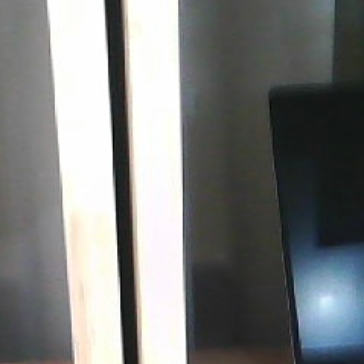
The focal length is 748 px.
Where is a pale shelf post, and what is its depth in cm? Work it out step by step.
Location: (159, 153)
Endpoints: (130, 160), (182, 159)
Size in pixels = sqrt((182 - 130)^2 + (160 - 159)^2) = 52 px
Actual size ≈ 1.9 cm
Distance = focal length * actual size / size in pixels = 748 * 1.9 / 52 = 27.3 cm
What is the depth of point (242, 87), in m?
0.633
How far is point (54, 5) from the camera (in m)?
0.258
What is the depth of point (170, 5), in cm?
25.1
